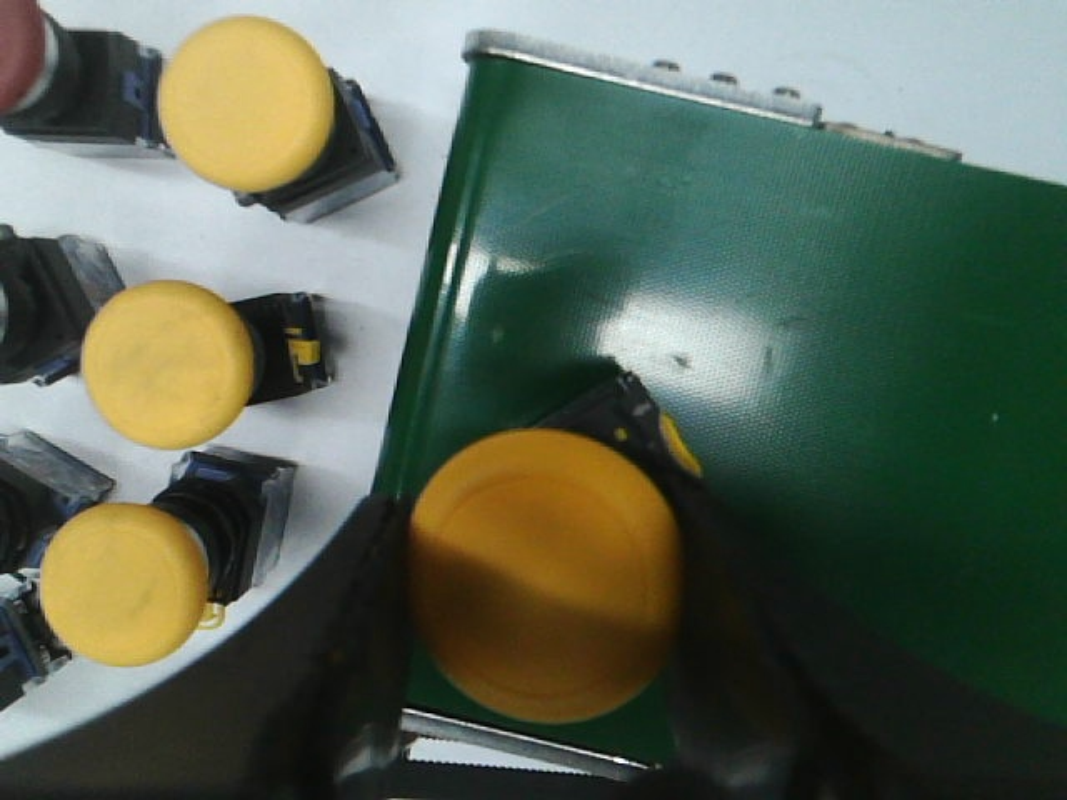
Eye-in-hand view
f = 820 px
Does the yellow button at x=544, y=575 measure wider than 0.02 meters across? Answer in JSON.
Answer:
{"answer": true}
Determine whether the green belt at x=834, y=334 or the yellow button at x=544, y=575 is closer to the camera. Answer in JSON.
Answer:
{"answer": "yellow button"}
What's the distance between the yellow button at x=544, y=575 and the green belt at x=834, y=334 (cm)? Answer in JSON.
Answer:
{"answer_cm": 10.4}
